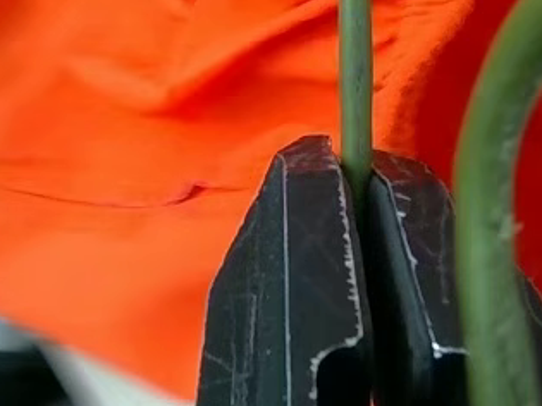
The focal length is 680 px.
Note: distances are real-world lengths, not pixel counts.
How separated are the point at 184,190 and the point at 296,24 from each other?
56 millimetres

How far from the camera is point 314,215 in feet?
0.232

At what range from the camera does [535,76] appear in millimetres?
60

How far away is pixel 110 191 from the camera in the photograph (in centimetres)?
20.3

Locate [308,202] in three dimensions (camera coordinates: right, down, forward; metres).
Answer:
(0.004, 0.000, 0.073)

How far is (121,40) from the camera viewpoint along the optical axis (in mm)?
204

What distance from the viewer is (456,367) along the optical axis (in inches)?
2.31

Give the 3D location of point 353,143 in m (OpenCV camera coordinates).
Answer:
(0.010, -0.008, 0.084)

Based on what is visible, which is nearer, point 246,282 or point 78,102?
point 246,282

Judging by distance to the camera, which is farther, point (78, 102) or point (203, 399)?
point (78, 102)

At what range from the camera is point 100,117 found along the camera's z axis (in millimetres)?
210

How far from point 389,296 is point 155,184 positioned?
0.441 ft

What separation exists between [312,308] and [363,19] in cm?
4.3

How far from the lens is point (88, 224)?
0.205 meters

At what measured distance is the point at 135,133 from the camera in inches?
7.91

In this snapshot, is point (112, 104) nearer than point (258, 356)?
No

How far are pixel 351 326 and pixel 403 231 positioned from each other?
0.042ft

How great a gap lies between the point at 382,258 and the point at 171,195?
0.124 metres

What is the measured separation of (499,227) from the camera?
6.0cm

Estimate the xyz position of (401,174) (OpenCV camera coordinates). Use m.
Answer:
(0.015, -0.003, 0.076)

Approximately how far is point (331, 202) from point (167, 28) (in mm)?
133
